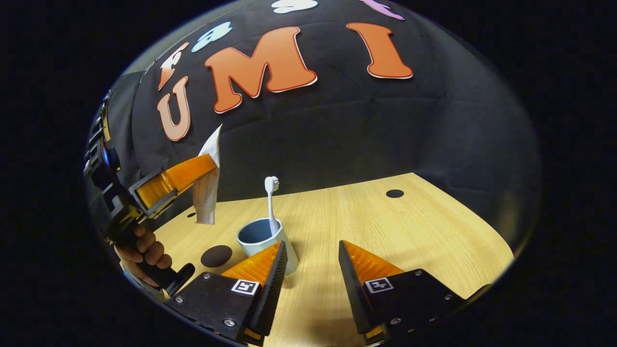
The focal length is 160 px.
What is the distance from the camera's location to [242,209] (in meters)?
0.515

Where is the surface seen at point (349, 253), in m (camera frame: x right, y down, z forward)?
(0.036, 0.060, 0.116)

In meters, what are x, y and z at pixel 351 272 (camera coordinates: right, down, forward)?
(0.031, 0.065, 0.092)

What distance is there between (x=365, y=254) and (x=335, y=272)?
124 mm

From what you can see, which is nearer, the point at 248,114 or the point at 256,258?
the point at 256,258

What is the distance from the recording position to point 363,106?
40.7cm

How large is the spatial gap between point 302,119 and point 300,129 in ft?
0.118

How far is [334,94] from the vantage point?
0.398 meters

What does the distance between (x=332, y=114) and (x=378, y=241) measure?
0.410 meters

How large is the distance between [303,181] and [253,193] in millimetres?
214

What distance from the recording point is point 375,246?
0.237m

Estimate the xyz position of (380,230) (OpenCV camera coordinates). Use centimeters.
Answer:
(14.4, 9.0, 27.4)

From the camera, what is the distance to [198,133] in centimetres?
50.3

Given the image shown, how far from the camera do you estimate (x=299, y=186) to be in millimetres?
568

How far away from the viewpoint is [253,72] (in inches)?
14.32

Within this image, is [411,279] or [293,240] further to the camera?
[293,240]

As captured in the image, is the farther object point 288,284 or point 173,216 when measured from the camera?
point 173,216

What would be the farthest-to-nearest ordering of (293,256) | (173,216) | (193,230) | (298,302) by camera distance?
(173,216) → (193,230) → (293,256) → (298,302)

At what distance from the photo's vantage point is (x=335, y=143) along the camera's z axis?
18.91 inches

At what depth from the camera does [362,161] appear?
49.8cm

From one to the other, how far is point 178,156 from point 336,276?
80.4 centimetres

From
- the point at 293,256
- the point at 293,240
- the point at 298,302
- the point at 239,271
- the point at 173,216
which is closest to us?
the point at 239,271

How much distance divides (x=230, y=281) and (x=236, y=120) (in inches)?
21.78
